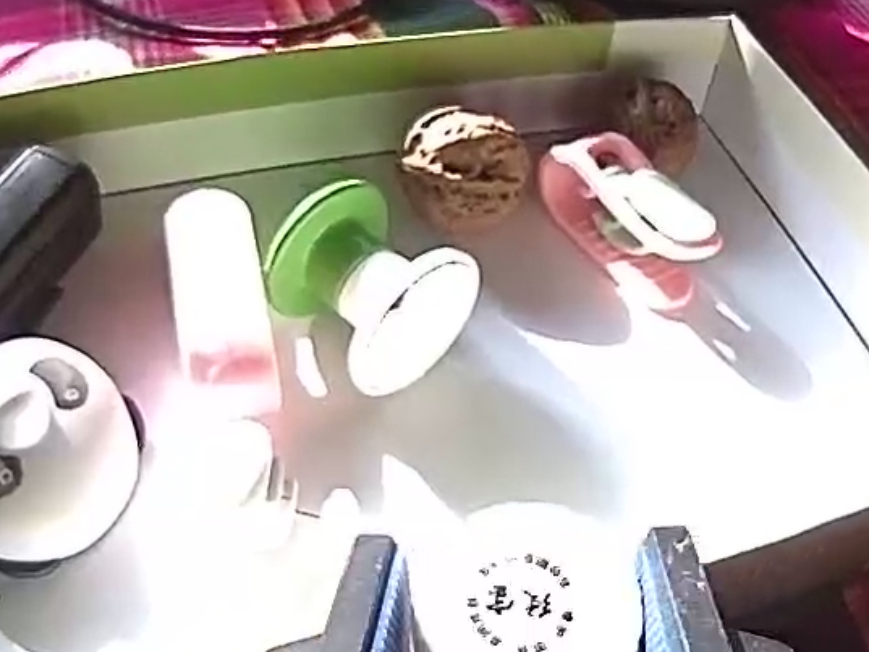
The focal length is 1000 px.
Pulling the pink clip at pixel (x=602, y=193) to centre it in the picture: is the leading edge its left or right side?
left
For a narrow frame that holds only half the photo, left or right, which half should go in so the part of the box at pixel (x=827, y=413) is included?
right
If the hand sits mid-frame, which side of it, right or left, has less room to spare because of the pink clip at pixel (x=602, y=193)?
right
